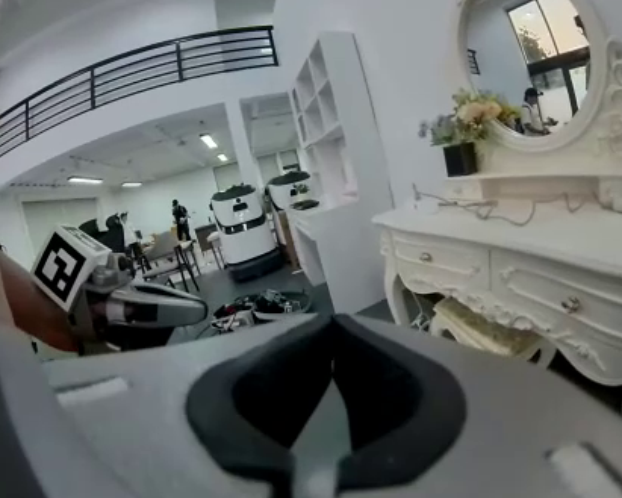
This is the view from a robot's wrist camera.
The point at (212, 97) has a depth from the camera of 2.87 m.
Relative to the camera, the point at (259, 238) sits at a depth of 2.89 m.
Measured from the camera, the point at (264, 49) is 2.82 m away.
The camera is separated from the point at (189, 11) by 2.42 m.
The camera sees the point at (239, 90) at a depth of 2.91 m.
The Euclidean distance from the point at (264, 49) to the point at (416, 277) measures 4.06 m.
The distance between the lens and the point at (416, 277) is 0.78 m.
The distance of the point at (212, 97) from the point at (311, 153) is about 2.10 m.
